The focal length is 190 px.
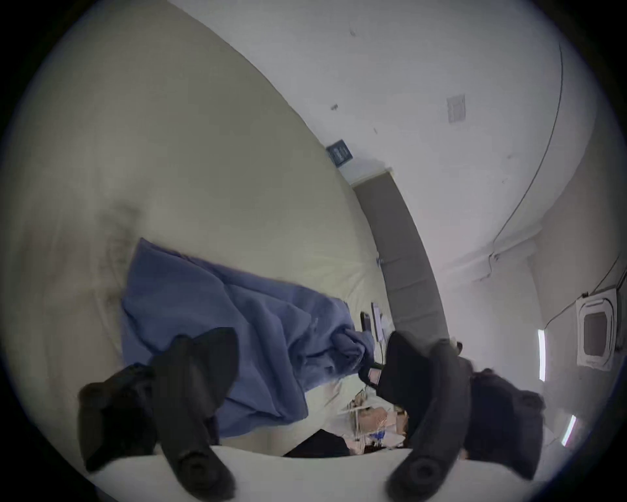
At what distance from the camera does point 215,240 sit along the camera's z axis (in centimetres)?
19.0

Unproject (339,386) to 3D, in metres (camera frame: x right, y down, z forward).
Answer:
(0.052, 0.275, 0.313)

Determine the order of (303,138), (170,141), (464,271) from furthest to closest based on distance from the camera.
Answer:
(464,271) → (303,138) → (170,141)

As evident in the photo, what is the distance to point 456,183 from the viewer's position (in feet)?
4.666

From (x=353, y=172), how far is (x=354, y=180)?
0.073 meters

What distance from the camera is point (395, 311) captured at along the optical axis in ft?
2.861

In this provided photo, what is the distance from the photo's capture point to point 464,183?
1.414 metres

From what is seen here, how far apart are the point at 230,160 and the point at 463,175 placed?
6.522ft

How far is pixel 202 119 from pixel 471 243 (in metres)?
3.844

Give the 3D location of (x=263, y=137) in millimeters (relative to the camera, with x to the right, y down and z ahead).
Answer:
(-116, -263, 364)

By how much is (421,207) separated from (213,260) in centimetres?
208.4

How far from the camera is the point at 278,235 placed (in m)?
0.305

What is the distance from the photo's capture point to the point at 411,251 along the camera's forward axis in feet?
3.073

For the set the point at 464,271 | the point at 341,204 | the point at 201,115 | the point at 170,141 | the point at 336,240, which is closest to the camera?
the point at 170,141

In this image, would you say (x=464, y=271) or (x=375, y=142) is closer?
(x=375, y=142)

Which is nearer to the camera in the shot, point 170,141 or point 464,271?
point 170,141

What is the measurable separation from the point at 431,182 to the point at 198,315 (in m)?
1.877

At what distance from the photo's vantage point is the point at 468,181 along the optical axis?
1.385 m

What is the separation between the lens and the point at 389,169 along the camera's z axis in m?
1.208

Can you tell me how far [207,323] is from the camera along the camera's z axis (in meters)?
0.141

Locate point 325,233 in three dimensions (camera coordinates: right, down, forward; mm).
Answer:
(32, -50, 498)

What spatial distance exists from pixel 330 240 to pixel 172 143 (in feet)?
1.426
